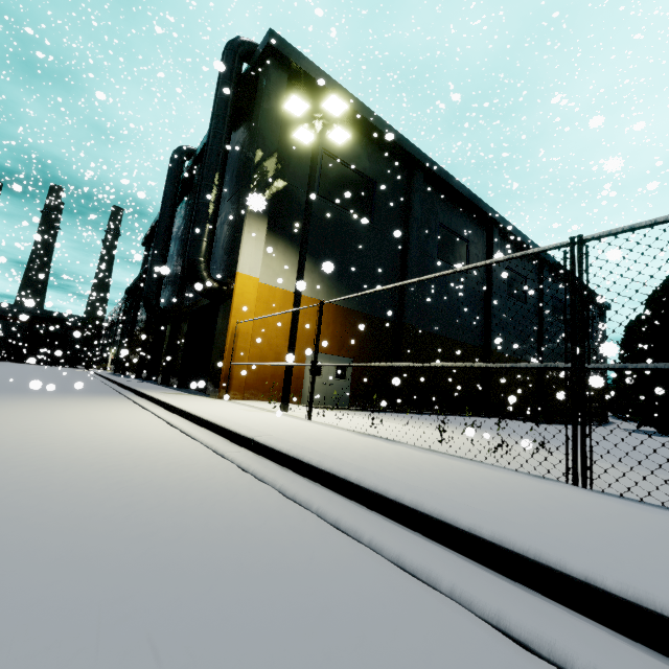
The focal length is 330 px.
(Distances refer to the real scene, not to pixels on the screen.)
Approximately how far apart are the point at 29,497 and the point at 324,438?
3631 mm

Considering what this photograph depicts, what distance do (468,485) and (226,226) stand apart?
16.9 metres

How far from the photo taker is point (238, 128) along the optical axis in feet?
60.5

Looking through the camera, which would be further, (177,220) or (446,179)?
(177,220)

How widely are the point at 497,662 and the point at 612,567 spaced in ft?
2.80

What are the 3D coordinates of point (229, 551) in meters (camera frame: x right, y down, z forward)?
(-0.67, 1.39, 2.14)

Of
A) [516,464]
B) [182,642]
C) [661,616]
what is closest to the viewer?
[182,642]

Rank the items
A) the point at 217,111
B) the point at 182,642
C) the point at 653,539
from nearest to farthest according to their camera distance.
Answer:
the point at 182,642, the point at 653,539, the point at 217,111

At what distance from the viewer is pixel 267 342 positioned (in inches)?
566

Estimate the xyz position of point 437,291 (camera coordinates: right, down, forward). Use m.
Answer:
(6.88, -2.90, 22.34)

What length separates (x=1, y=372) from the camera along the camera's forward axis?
2084cm

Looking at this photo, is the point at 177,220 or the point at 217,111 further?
the point at 177,220

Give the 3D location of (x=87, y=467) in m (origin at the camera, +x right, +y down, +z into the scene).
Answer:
(-2.64, 1.42, 3.57)

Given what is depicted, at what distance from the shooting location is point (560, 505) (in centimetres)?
296

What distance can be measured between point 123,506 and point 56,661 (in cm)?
156

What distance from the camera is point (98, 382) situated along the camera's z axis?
21.3 metres

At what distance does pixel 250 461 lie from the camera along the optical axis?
13.9 ft

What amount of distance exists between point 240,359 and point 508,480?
1090 centimetres

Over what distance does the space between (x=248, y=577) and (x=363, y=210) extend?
1882cm

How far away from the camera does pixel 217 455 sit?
4727 mm

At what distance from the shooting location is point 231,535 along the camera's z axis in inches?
92.2

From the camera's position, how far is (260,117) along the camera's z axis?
14.3 meters
